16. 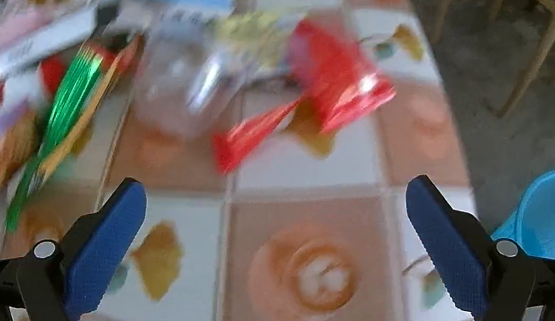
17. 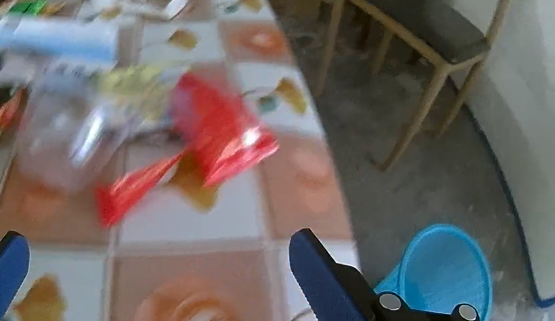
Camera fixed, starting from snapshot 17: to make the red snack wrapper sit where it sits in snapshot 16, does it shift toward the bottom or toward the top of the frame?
toward the top
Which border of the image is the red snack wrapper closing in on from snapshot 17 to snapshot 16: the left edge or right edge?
right edge
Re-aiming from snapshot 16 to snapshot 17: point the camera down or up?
up
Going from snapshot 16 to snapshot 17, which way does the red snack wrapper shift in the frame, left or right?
left
